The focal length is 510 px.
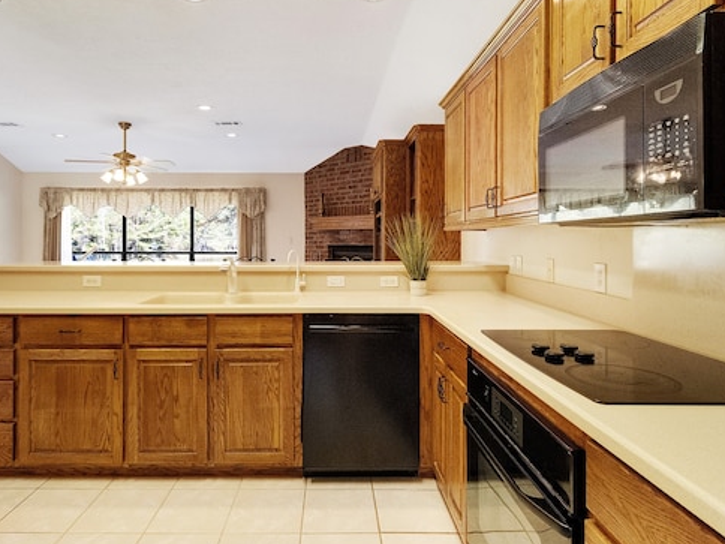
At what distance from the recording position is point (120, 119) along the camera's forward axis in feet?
18.1

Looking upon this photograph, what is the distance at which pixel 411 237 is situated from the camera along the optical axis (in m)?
2.84

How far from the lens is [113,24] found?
3224 mm

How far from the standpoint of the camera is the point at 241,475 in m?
2.46

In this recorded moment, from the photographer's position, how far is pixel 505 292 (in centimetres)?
299

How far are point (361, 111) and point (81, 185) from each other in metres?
5.64

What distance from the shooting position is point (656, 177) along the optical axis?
1.12 metres

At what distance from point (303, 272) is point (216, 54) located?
1.94m

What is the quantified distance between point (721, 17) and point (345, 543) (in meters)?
1.95

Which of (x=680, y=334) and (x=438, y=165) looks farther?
(x=438, y=165)

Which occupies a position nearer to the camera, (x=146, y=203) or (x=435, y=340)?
(x=435, y=340)

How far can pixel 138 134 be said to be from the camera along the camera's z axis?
6.20 meters

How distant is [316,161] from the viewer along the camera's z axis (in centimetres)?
778

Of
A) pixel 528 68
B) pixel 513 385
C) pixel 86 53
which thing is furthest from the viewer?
pixel 86 53

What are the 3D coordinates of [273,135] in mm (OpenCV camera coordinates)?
(-1127, -1711, 6284)

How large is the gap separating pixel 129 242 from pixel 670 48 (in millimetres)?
8750

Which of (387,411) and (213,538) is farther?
(387,411)

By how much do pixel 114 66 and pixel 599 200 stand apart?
13.0ft

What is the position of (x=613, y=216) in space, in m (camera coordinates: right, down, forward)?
(0.61, -0.13, 1.28)

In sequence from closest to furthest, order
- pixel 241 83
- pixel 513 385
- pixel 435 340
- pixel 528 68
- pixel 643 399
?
pixel 643 399, pixel 513 385, pixel 528 68, pixel 435 340, pixel 241 83

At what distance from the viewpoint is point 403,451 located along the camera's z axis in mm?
2436

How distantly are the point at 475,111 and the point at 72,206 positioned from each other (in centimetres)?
791

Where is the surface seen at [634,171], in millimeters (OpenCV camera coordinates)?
(611, -227, 1190)
